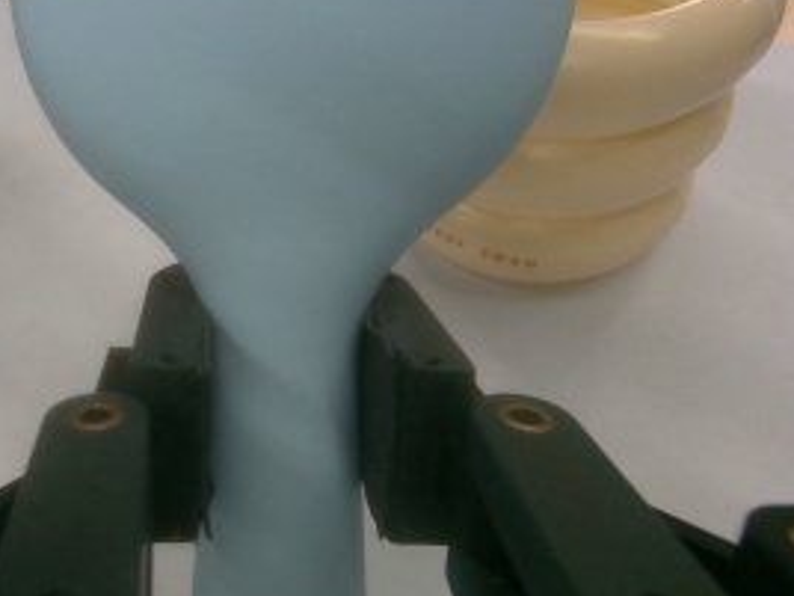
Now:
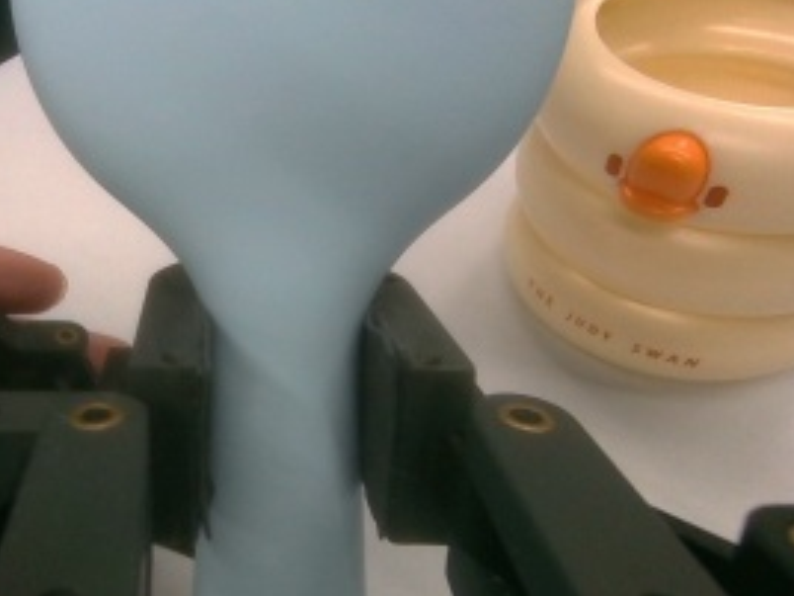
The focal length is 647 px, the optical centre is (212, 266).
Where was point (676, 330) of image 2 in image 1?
[514, 234]
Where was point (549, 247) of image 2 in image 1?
hidden
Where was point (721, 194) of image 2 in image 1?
hidden
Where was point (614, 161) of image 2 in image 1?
hidden
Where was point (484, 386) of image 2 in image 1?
hidden
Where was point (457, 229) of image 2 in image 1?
hidden
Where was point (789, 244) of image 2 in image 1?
[588, 148]
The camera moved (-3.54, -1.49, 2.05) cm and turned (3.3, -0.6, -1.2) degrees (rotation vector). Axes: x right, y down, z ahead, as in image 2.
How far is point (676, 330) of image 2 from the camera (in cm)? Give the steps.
Same point in image 1: (514, 234)
Lens distortion: small
Corrected for the turn = (514, 234) rotated by (-3.3, 0.6, 1.2) degrees = (522, 278)
Parallax in x = 522 − 676 = -154 px
Pixels from centre = 522 − 212 = 310 px
Depth = (focal length × move right − pixels from centre × move ahead) ÷ parallax = (647 × (-3.54) − 310 × 2.05) ÷ (-154) = (-2290.38 − 635.5) ÷ (-154) = -2925.88 ÷ (-154) = 19.0 cm
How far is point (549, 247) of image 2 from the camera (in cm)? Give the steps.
Same point in image 1: hidden, so can't triangulate
Depth ≈ 20.8 cm
